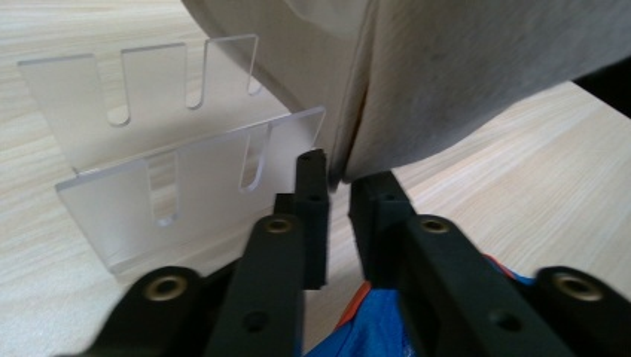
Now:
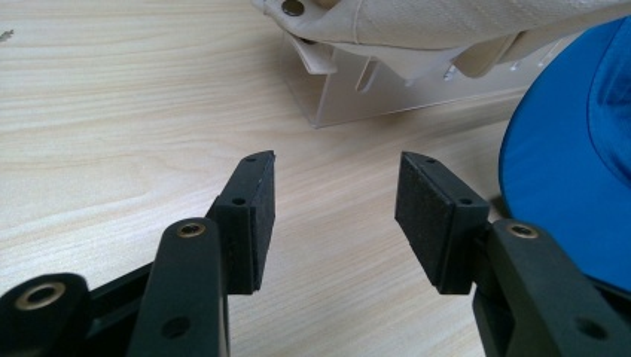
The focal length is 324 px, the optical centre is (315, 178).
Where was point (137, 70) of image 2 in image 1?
out of view
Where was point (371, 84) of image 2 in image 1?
[185, 206]
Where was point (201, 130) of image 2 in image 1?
out of view
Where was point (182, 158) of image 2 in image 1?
out of view
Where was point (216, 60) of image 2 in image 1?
out of view
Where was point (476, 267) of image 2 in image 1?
on the gripper
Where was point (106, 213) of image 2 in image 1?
out of view
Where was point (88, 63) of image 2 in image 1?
out of view
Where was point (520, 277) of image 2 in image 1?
on the gripper
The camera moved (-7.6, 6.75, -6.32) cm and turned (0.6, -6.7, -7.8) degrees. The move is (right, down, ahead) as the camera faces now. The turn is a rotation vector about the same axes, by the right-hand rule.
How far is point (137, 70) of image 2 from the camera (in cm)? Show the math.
Same point in image 1: out of view, so can't triangulate
Depth by eye ≈ 22.0 cm
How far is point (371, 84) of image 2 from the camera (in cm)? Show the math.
Same point in image 1: (185, 206)
Lens distortion: small
Corrected for the turn = (185, 206) rotated by (-0.6, 6.7, 7.8) degrees = (224, 194)
Shift in x = 224 − 371 = -147 px
Pixels from centre = 224 − 315 = -91 px
Depth = (focal length × move right − pixels from centre × move ahead) / shift = (324 × (-7.6) − (-91) × (-6.32)) / (-147) = (-2462.4 − 575.12) / (-147) = -3037.52 / (-147) = 20.7 cm
